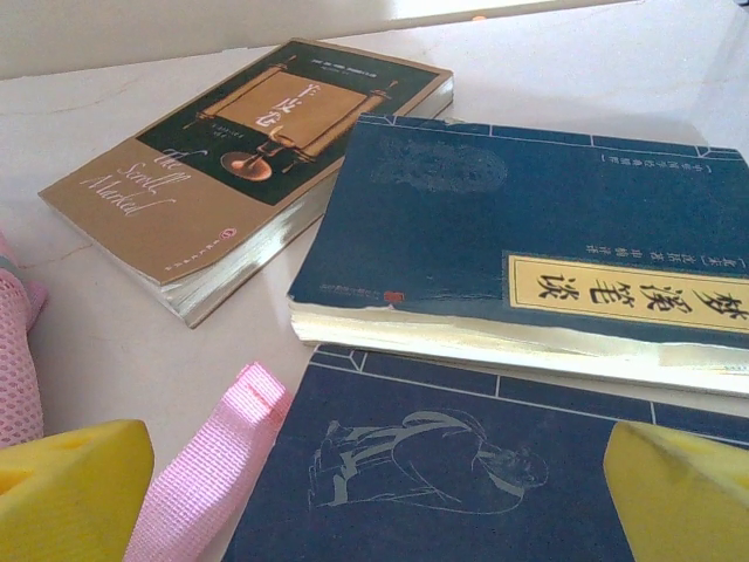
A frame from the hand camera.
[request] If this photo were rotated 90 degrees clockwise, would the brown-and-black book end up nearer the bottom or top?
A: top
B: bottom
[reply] A
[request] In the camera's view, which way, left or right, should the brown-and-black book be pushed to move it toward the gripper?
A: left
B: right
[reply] B
